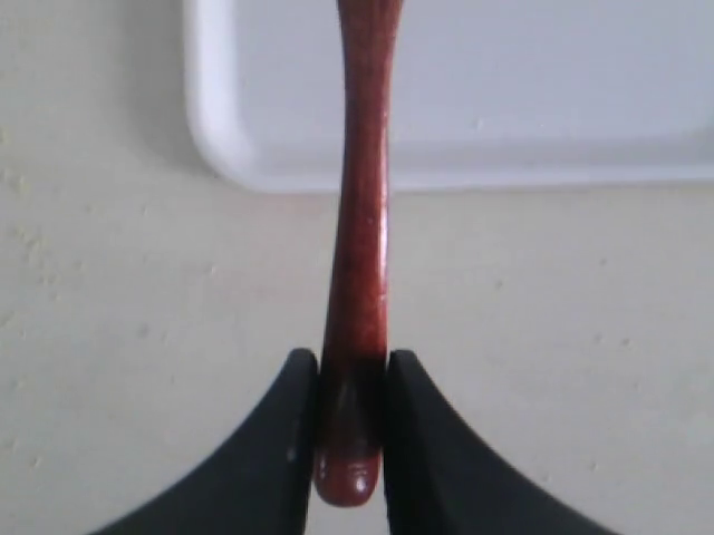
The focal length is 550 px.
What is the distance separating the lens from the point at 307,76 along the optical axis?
0.728 ft

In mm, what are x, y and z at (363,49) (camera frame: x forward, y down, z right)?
(108, -38, 2)

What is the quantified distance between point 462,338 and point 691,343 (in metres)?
0.102

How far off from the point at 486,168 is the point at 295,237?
0.085 m

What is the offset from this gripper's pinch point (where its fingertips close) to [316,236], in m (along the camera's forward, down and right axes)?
(0.106, -0.035, -0.015)

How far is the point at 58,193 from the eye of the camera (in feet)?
0.711

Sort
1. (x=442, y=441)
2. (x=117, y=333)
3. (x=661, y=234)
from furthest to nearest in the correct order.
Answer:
(x=661, y=234) > (x=117, y=333) > (x=442, y=441)

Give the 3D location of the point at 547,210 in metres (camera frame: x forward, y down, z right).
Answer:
(0.235, -0.015, 0.082)

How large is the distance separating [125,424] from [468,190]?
0.168 m

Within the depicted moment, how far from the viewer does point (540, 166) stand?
23.4 centimetres

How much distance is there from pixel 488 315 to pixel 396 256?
47mm

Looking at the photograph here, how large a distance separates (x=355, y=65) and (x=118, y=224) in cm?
14.7

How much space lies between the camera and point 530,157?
228 mm

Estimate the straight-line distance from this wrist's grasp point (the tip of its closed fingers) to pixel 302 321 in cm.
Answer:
10.8

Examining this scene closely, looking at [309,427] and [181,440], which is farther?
[181,440]

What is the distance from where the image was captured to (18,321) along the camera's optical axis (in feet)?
0.709

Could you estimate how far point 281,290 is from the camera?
0.740ft

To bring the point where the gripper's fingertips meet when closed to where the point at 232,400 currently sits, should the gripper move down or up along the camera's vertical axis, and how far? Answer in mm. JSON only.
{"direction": "down", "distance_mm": 32}

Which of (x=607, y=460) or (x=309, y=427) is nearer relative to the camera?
(x=309, y=427)

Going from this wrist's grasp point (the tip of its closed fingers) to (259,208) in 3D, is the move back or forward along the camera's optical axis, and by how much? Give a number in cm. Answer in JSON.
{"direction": "forward", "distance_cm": 10.4}

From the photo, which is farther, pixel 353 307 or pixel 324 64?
pixel 324 64

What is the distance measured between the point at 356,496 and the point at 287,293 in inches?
4.96

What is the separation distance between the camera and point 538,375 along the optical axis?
23.6 cm

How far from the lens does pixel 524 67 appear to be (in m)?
0.231

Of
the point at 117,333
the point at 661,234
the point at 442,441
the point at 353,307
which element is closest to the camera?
the point at 442,441

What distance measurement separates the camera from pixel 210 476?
0.071 meters

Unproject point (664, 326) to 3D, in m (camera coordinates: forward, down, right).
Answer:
(0.241, 0.035, 0.134)
